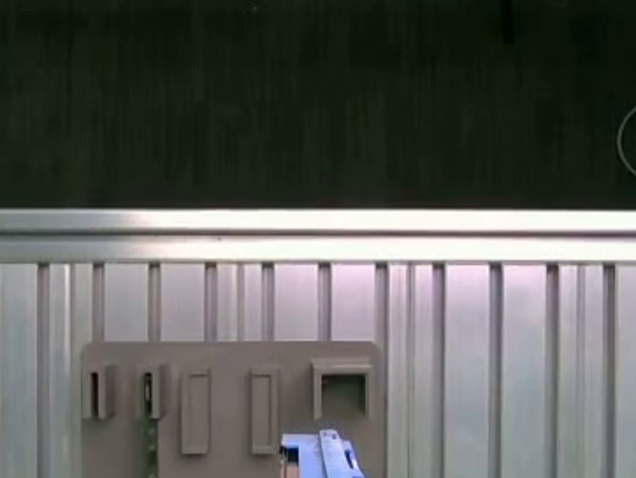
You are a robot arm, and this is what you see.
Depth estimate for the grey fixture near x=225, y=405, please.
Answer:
Close to 0.466 m.
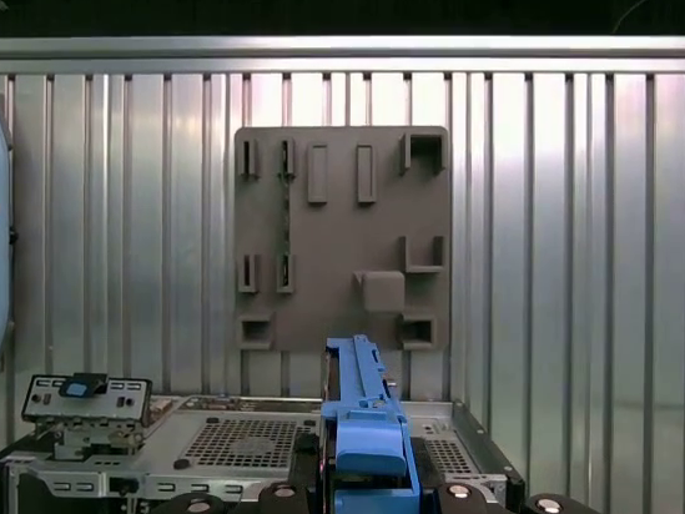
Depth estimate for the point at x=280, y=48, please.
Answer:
Close to 0.481 m.
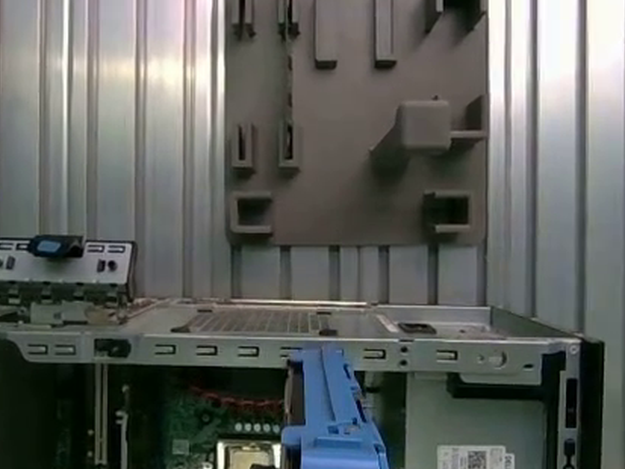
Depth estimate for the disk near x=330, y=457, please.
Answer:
Close to 0.123 m.
